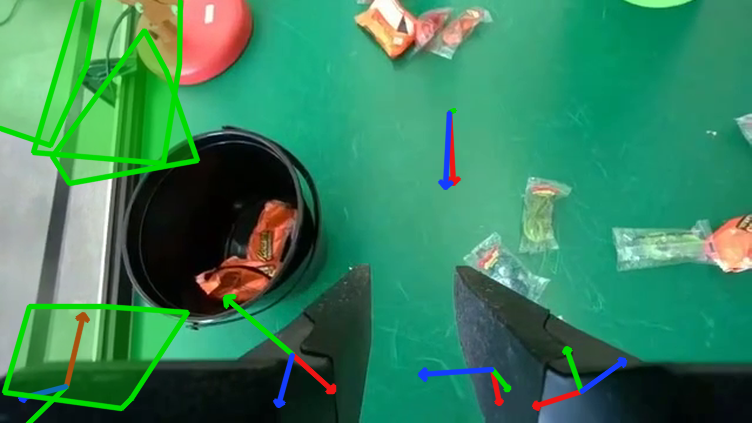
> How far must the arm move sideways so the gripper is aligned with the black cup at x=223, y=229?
6.7 inches to the left
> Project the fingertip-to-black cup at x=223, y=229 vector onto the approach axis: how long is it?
~10.2 inches
